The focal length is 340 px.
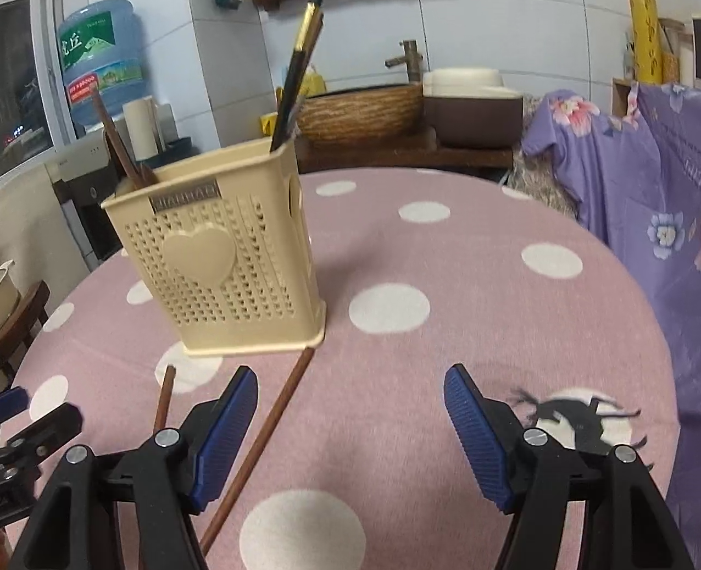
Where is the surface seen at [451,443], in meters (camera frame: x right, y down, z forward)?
(0.061, 0.096, 0.183)

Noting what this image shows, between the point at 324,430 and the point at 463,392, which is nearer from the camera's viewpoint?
the point at 463,392

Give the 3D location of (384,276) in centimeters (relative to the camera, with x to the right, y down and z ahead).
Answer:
(3.4, -0.8, 33.5)

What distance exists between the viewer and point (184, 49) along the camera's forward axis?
721 mm

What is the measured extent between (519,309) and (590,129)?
1.925ft

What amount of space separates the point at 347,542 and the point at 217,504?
8.4 cm

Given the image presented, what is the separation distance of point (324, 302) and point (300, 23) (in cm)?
116.9

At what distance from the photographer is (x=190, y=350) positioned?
27.9cm

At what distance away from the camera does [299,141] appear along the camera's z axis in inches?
38.93

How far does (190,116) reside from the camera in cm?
85.7

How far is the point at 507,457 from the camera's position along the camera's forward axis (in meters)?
0.07

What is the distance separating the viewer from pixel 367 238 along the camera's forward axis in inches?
15.99

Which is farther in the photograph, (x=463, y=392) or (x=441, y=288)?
(x=441, y=288)

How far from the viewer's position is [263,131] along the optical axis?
1.07 meters

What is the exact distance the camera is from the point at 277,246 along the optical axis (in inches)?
8.37

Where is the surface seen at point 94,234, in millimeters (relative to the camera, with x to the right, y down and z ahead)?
(-855, -166, 879)

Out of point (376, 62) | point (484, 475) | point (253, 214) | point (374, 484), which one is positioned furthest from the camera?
point (376, 62)

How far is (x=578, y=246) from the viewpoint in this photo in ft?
1.07

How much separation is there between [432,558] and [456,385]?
0.365ft

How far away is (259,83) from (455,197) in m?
0.95

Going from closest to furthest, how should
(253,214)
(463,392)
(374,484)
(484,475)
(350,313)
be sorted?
(484,475), (463,392), (374,484), (253,214), (350,313)

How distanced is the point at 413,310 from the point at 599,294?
18.6cm

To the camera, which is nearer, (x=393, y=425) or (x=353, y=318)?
(x=393, y=425)
